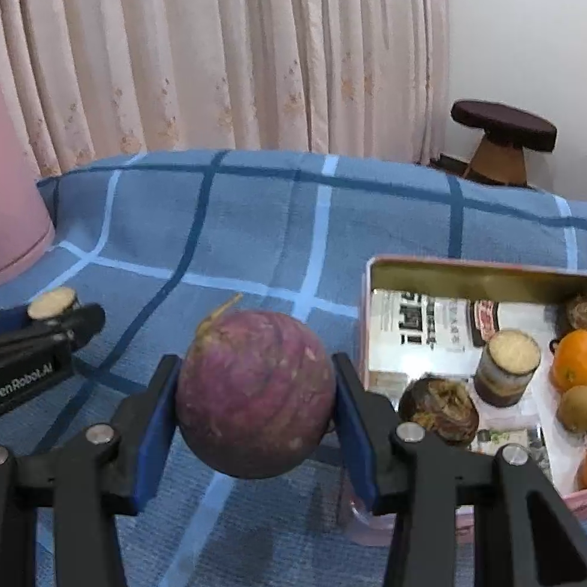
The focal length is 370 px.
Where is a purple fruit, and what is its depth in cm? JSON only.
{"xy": [258, 386], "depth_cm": 8.5}
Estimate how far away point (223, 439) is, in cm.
8.4
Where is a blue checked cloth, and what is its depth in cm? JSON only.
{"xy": [158, 235], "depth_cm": 31.6}
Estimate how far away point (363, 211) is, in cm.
26.8
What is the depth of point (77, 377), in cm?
21.0
